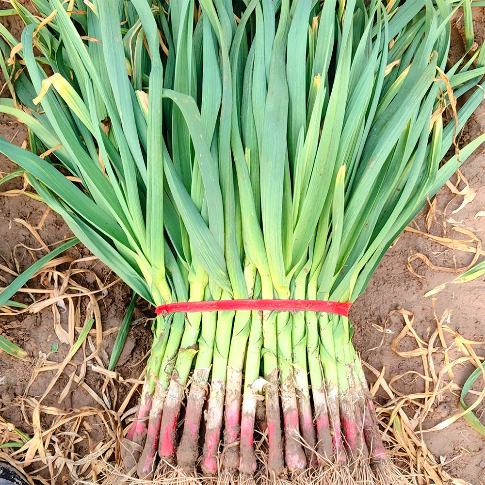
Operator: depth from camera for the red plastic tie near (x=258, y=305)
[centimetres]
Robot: About 75cm
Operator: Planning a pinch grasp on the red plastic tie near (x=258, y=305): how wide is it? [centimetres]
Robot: About 1cm
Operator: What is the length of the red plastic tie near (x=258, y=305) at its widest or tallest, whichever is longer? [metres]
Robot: About 0.21m
